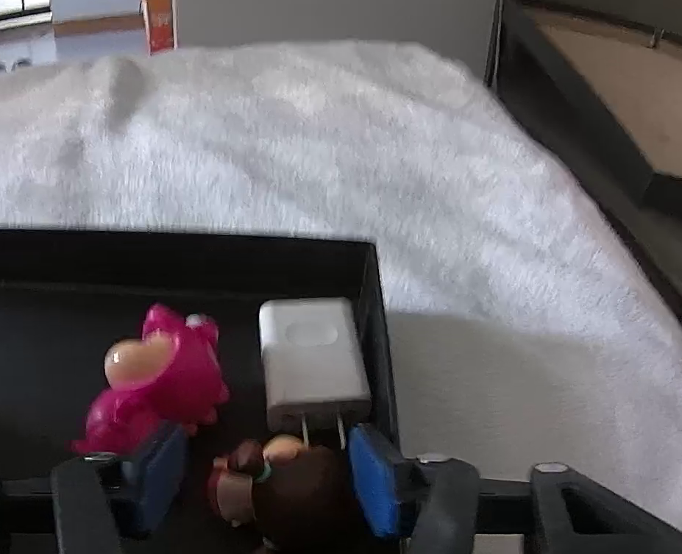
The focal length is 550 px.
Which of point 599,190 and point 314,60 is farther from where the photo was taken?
point 314,60

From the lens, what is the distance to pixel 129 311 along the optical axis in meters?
0.211

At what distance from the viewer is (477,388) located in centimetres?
19.9

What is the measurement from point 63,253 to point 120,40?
7.375 ft

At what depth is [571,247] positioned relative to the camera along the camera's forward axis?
272 mm

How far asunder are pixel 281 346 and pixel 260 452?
4.8cm

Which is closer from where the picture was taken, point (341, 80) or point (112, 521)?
point (112, 521)

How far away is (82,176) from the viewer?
317 mm

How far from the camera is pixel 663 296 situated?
0.304 metres

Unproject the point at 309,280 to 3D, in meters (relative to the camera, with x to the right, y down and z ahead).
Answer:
(-0.013, 0.001, 0.221)

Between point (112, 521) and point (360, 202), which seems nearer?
point (112, 521)

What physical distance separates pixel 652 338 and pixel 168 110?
0.362m

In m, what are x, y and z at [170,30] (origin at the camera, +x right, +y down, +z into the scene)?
(-0.587, -0.894, 1.760)

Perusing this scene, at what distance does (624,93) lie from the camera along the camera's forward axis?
45.7cm

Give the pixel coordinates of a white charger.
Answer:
(315, 365)

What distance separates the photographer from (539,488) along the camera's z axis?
8.2cm

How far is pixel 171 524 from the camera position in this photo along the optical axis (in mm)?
145

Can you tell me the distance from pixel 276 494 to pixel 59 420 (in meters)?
0.088
